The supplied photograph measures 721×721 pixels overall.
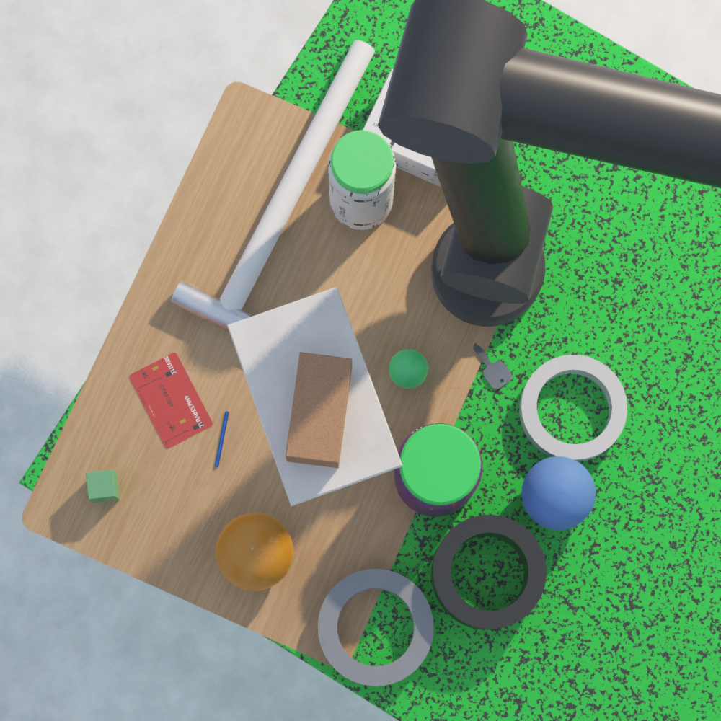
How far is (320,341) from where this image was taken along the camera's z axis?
1537 millimetres

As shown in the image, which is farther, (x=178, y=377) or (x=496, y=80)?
(x=178, y=377)

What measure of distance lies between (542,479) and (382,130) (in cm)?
54.2

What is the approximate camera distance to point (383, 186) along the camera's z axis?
1.699 metres

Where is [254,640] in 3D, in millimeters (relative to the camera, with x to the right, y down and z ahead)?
(-144, 378, 2377)

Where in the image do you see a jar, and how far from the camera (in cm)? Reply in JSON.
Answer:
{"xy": [438, 469], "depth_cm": 167.6}

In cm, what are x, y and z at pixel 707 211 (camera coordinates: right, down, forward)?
(36.1, -15.5, 183.1)

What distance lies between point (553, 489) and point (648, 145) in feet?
1.685

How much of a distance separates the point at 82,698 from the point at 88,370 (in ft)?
1.466

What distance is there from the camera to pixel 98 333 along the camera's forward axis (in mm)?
2450

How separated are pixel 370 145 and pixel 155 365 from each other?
0.325 meters

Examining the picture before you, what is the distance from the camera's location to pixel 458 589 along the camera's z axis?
5.780ft

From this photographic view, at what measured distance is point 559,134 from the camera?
1.272 m

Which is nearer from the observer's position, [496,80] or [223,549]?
[496,80]

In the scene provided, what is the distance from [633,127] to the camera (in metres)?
1.272

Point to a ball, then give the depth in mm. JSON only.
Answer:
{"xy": [558, 493], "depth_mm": 1706}

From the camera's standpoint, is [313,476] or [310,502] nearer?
[313,476]

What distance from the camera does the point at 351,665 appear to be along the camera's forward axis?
172.4 centimetres

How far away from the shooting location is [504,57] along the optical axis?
125.4cm
